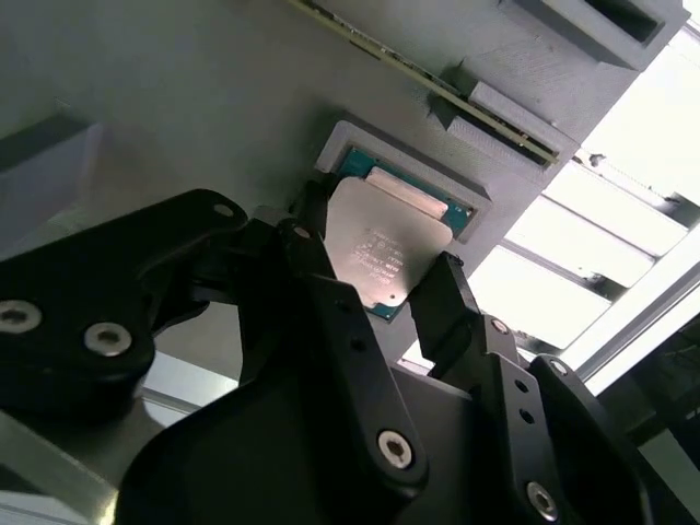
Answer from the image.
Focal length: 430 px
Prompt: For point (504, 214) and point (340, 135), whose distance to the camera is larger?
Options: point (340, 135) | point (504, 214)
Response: point (504, 214)

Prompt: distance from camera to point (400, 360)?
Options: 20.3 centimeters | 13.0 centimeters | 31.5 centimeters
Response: 20.3 centimeters

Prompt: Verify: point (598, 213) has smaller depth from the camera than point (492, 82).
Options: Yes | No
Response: No

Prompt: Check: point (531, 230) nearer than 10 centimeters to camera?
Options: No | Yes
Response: No

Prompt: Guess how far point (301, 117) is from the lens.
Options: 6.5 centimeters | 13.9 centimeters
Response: 13.9 centimeters

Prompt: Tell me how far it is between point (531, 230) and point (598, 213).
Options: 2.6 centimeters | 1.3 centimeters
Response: 2.6 centimeters

